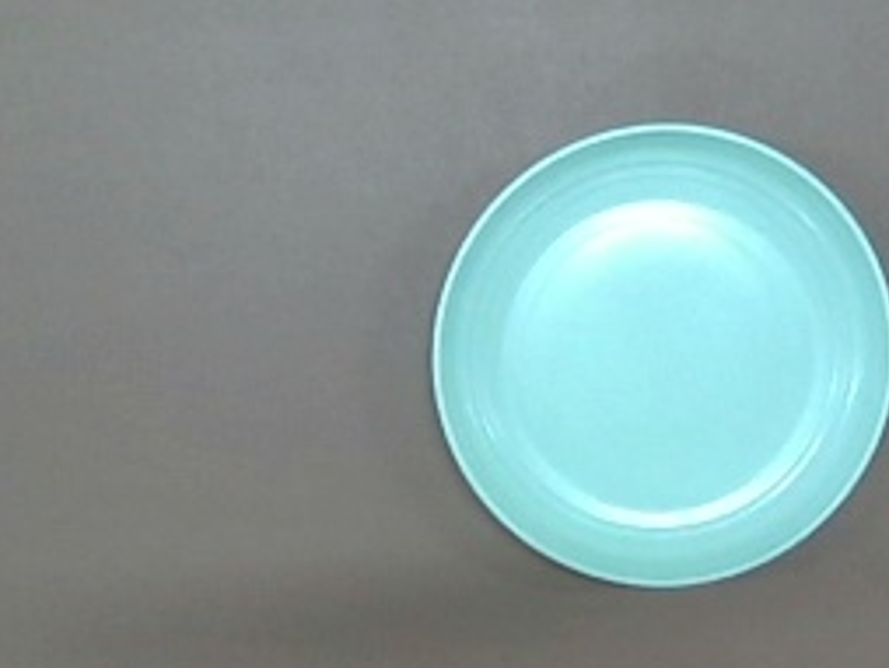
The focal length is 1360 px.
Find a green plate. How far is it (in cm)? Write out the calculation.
Position in the image: (666, 330)
Endpoints: (665, 127), (665, 585)
Apparent size = 585 - 127 = 458 px
Real size: about 19.6 cm
Distance from the camera = focal length * real size / apparent size = 1360 * 19.6 / 458 = 58.2 cm
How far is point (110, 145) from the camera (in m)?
0.58
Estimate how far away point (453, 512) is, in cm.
60.8
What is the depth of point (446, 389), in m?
0.58
